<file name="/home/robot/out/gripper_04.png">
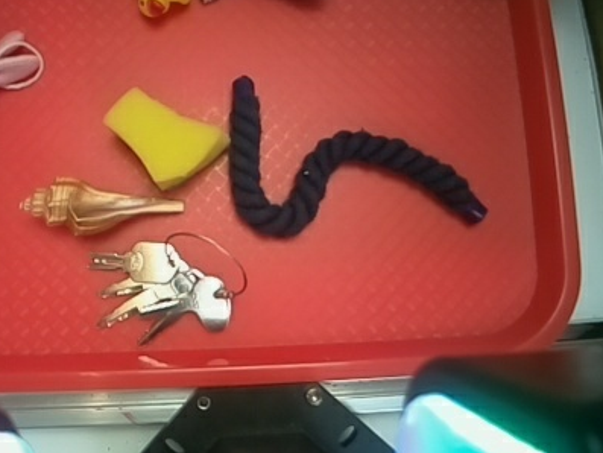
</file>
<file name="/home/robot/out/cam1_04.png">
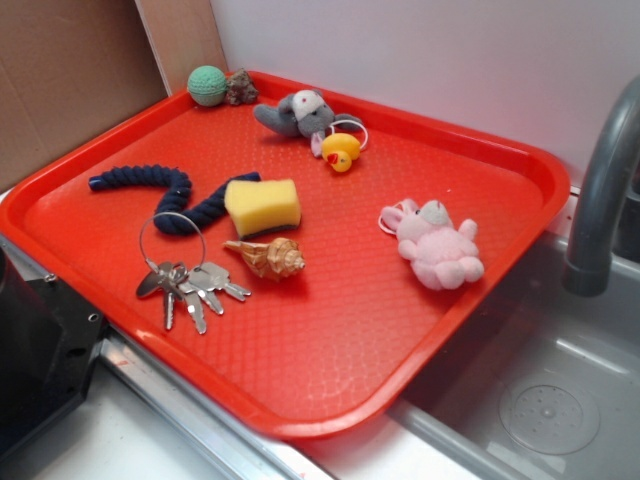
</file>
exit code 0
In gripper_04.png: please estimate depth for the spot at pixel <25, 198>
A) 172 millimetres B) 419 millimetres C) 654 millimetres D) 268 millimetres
D
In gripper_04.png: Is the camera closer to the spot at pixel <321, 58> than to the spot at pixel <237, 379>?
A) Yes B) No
B
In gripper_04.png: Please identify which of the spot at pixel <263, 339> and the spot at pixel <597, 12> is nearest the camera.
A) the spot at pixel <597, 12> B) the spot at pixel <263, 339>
B
